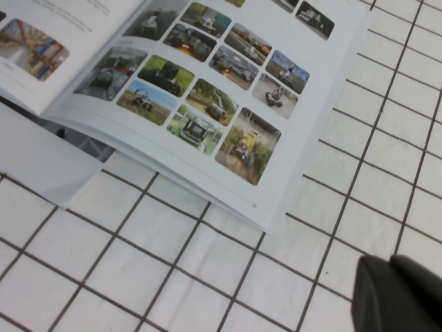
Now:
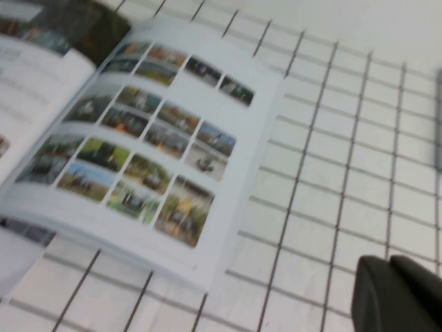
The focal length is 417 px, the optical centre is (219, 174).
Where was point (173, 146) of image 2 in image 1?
[240, 75]
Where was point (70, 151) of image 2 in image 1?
[132, 68]
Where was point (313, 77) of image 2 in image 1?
[402, 12]
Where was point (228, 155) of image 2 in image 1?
[299, 91]
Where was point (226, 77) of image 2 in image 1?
[303, 3]
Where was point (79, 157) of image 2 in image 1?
[140, 75]
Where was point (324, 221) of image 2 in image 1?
[401, 177]
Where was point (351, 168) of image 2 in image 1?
[438, 122]
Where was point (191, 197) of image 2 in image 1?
[256, 132]
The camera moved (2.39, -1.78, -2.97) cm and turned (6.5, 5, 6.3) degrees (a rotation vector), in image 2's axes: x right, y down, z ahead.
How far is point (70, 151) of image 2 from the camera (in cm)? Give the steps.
Match in image 1: (132, 68)
Lens distortion: small
With the camera's turn undone = (132, 68) rotated by (-6.5, -5, -6.3) degrees = (87, 127)
Disparity in y = 127 − 151 = -24 px
Pixels from centre = 127 − 174 = -47 px
Depth = (focal length × move down − pixels from centre × move ahead) ÷ disparity = (417 × (-1.78) − (-47) × (-2.97)) ÷ (-24) = (-742.26 − 139.59) ÷ (-24) = -881.85 ÷ (-24) = 36.7 cm
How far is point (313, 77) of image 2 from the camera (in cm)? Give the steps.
Match in image 1: (402, 12)
Lens distortion: small
With the camera's turn undone = (402, 12) rotated by (-6.5, -5, -6.3) degrees = (339, 53)
Disparity in x = 339 − 313 = 26 px
Pixels from centre = 339 − 219 = 120 px
Depth = (focal length × move right − pixels from centre × move ahead) ÷ disparity = (417 × 2.39 − 120 × (-2.97)) ÷ 26 = (996.63 − (-356.4)) ÷ 26 = 1353.03 ÷ 26 = 52.0 cm
